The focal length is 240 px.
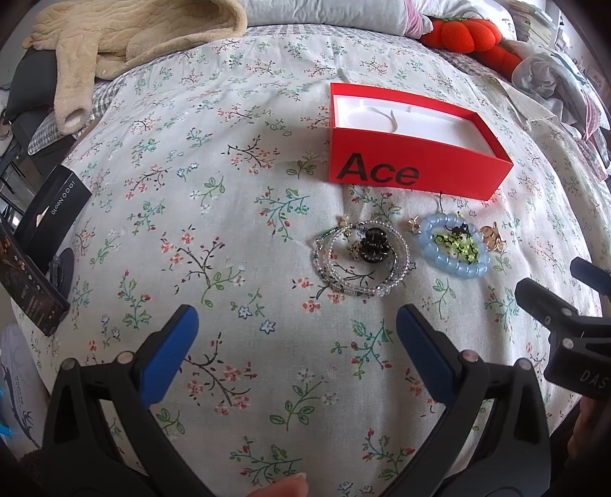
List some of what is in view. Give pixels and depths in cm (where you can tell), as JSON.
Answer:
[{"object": "light-blue bead bracelet", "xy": [452, 263]}, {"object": "orange plush toy", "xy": [462, 34]}, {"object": "black ornament", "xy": [376, 242], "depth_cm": 16.1}, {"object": "clear beaded bracelet", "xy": [361, 281]}, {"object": "beige plush blanket", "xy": [126, 41]}]

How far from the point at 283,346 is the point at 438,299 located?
0.363 ft

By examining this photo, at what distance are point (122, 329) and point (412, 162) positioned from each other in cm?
26.7

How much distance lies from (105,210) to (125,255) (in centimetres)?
8.0

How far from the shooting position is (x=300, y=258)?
17.1cm

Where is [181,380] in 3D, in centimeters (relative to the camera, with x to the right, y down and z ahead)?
(-7.6, 9.3, 12.4)

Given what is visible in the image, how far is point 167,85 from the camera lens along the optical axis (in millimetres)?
380

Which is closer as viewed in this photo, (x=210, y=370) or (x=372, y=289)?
(x=210, y=370)

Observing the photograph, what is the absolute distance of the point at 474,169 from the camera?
6.14 inches

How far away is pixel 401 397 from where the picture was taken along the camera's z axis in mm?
114

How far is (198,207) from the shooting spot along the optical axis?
0.20 metres

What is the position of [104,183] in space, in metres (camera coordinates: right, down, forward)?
(-0.243, -0.073, 0.221)

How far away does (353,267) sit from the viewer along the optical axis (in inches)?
6.61

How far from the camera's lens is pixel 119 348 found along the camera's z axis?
129 mm

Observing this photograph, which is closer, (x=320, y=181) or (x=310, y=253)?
(x=310, y=253)

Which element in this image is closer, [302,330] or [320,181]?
[302,330]

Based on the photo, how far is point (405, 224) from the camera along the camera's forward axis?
17.6 centimetres

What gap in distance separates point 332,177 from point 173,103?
0.30 meters
